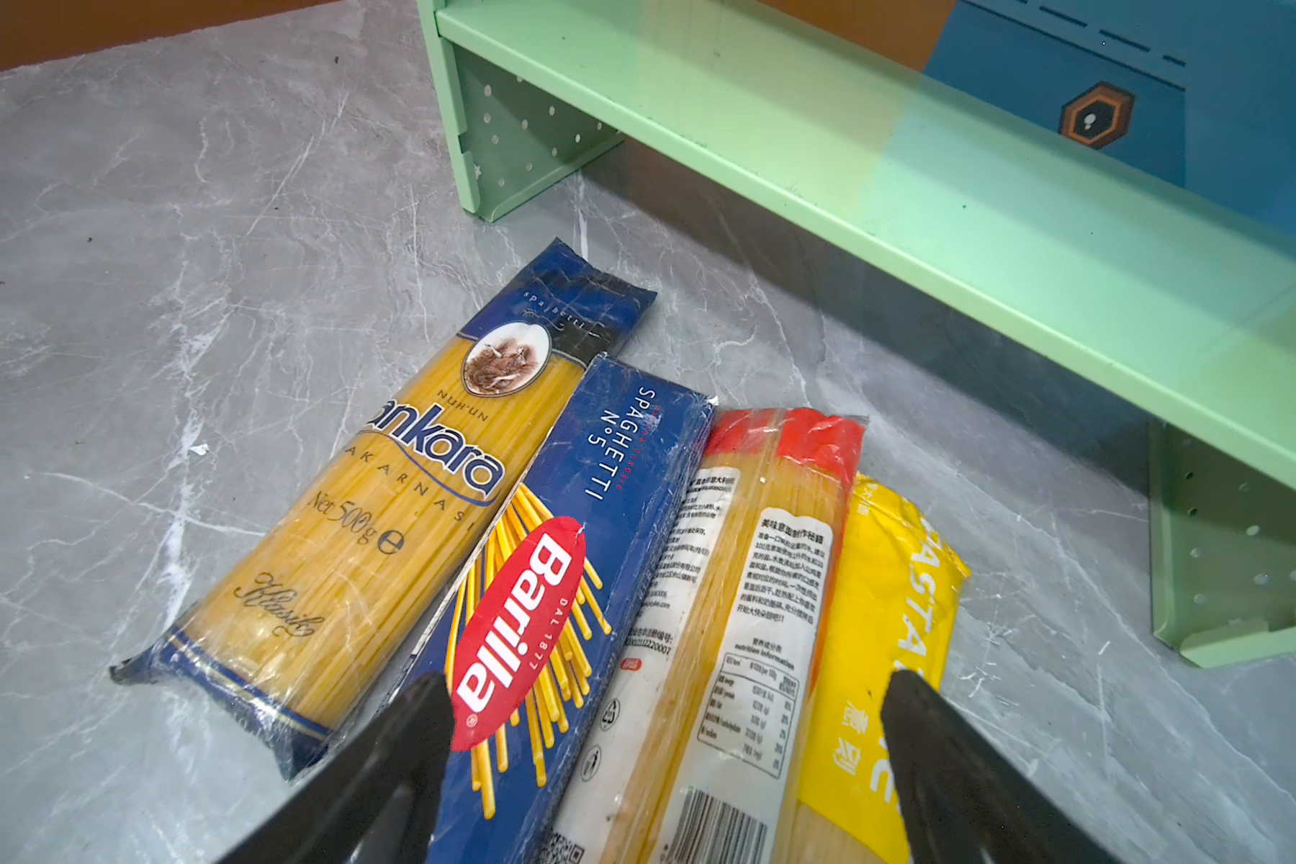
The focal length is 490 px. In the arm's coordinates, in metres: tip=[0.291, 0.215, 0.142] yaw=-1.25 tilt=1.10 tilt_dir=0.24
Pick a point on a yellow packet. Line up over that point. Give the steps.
Yellow packet: at (900, 574)
Where the gripper would land: (629, 739)
Error right in the image ≈ 0.126 m
Error up in the image ≈ 0.062 m
Image right, in the arm's axes = (cos(yaw), sin(yaw)) = (cos(-1.25), sin(-1.25)) = (0.315, -0.949)
Image up, in the arm's axes = (-sin(yaw), cos(yaw)) = (0.949, 0.315)
Move = error right · image right + error up · image up = 0.126 · (0.315, -0.949) + 0.062 · (0.949, 0.315) = (0.099, -0.100) m
Goal = tip + move = (0.291, 0.215) + (0.099, -0.100) = (0.390, 0.115) m
Distance to move = √(0.099² + (-0.100)²) = 0.141 m
Already lined up (within 0.02 m)? 0.141 ≥ 0.02, so no
